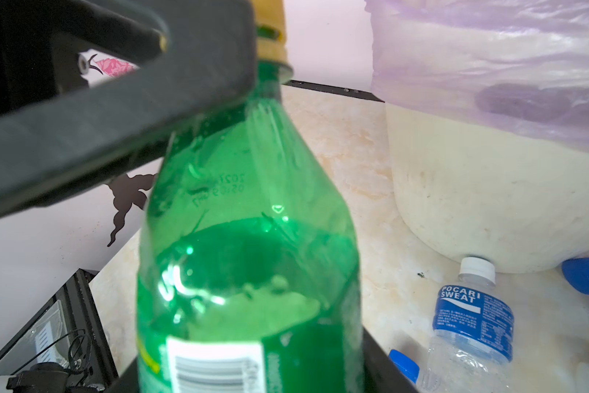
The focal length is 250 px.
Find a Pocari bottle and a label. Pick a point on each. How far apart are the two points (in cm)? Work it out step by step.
Pocari bottle: pixel (466, 375), depth ≈ 26.6 cm
Label: pixel (473, 314), depth ≈ 24.4 cm
Offset across the image ≈ 7.4 cm
Depth offset = 26.6 − 24.4 = 2.2 cm
Straight-line distance = √(offset across the image² + depth offset²) = √(7.4² + 2.2²) = 7.7 cm
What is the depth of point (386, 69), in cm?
21.1
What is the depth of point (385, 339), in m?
0.31
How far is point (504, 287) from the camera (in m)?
0.29
